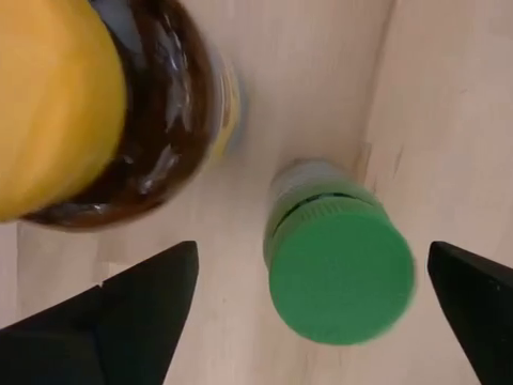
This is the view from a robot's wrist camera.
> Alignment to the yellow-capped bottle at (47,107), two components please: lateral and vertical. Measure in inches. Use a full sentence.
The gripper is lined up with the yellow-capped bottle at (47,107) once it moves 1.7 inches to the left and 2.0 inches up.
